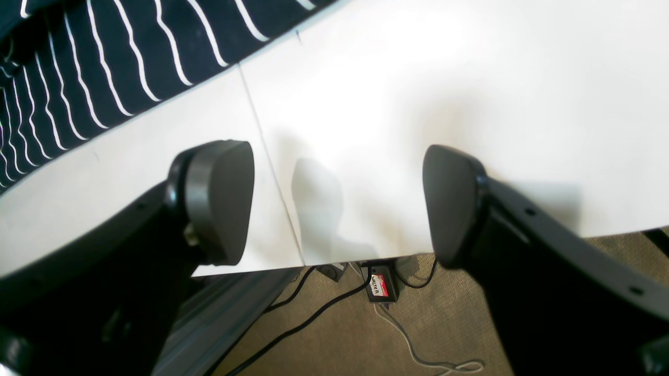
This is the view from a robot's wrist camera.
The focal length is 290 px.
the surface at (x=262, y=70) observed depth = 6 inches.
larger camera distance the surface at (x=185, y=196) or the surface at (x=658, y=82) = The surface at (x=658, y=82).
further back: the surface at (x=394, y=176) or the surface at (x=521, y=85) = The surface at (x=394, y=176).
